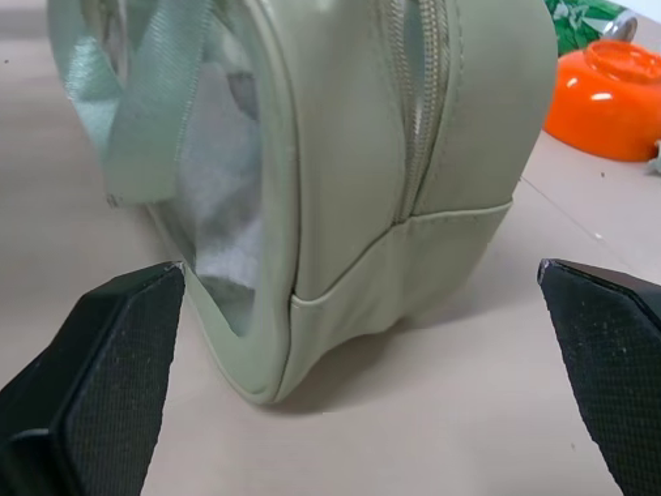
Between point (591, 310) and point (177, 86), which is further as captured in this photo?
point (177, 86)

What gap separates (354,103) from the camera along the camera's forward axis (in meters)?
0.12

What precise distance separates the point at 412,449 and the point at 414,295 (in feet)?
0.18

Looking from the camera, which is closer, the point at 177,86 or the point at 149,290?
the point at 149,290

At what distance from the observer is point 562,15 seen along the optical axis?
0.46 meters

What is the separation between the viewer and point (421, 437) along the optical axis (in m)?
0.19

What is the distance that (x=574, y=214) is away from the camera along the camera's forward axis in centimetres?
31.0

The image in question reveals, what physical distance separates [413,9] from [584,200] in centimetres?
24.3

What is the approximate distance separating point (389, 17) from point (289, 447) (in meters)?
0.14

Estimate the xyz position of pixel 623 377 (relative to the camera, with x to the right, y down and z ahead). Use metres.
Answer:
(0.043, 0.019, 0.078)

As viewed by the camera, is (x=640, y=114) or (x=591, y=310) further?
(x=640, y=114)

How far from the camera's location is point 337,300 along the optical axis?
0.15 meters

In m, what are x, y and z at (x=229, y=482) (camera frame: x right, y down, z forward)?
(-0.033, 0.076, 0.171)

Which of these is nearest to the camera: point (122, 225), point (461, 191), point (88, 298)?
point (88, 298)

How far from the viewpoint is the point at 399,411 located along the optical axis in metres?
0.20

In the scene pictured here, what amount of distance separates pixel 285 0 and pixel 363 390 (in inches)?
5.66

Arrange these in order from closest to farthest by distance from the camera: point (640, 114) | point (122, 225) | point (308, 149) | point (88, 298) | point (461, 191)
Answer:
point (88, 298) < point (308, 149) < point (461, 191) < point (122, 225) < point (640, 114)

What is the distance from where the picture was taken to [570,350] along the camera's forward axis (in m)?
0.09

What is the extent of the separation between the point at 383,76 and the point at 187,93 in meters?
0.06

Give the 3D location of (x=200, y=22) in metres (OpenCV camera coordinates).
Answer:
(-0.034, -0.059, 0.132)

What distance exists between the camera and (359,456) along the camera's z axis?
0.601ft

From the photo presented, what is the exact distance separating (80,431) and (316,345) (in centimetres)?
10.1

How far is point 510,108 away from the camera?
0.14m
